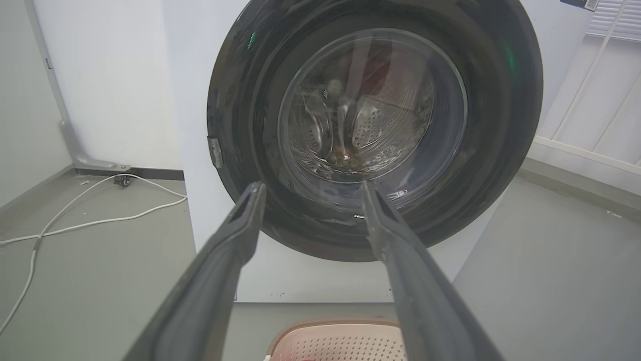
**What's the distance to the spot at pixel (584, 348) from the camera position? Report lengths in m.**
about 0.57 meters

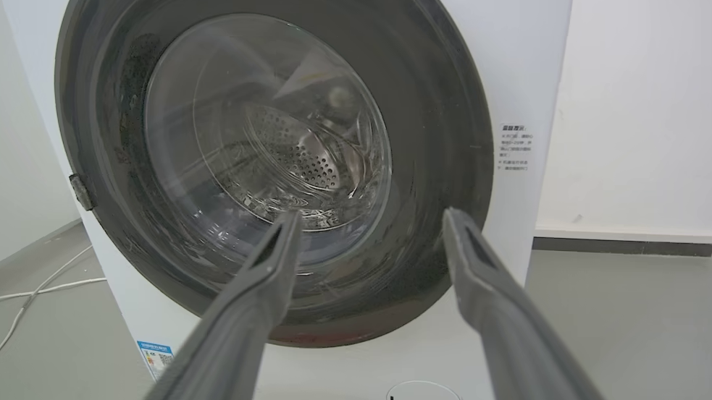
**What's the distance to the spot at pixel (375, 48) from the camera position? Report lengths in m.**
about 0.31 meters

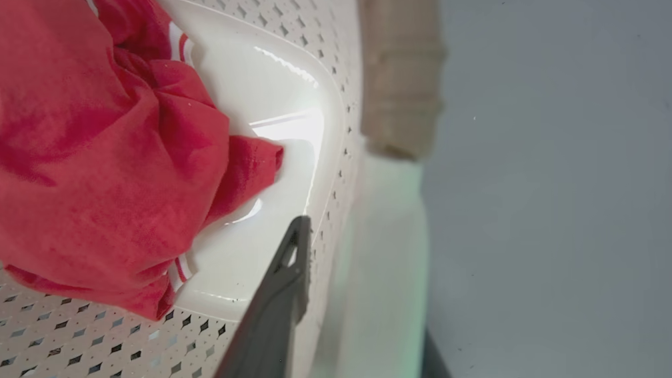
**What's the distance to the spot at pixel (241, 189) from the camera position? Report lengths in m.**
about 0.28 meters

